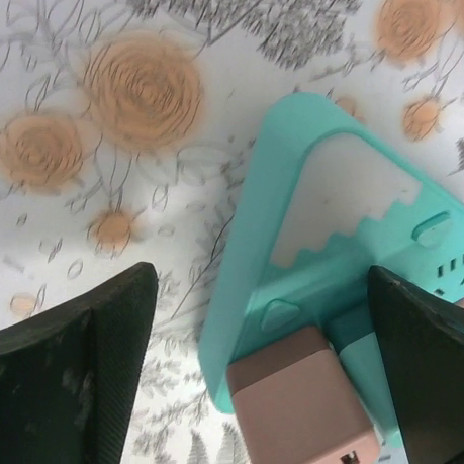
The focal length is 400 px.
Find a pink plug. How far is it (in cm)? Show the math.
Location: (296, 408)
Edge pixels: (245, 440), (353, 388)
Size in pixels = √((353 - 245)² + (440 - 388)²) = 120 px
Physical size ≈ 3.9 cm
Depth = focal length · physical size / size in pixels = 400 · 3.9 / 120 = 13.0 cm
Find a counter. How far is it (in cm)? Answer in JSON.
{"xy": [38, 60], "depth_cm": 12.9}
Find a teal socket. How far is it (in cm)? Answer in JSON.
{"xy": [342, 211], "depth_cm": 12.6}
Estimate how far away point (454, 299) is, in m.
0.183
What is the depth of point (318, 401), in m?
0.125
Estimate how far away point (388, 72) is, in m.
0.162
